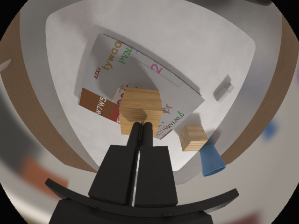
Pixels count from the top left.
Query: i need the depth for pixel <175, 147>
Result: around 29 centimeters
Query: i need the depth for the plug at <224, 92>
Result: around 16 centimeters
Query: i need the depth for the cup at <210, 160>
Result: around 25 centimeters
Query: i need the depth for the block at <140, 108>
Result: around 11 centimeters
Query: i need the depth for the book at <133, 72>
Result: around 13 centimeters
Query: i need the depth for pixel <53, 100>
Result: around 17 centimeters
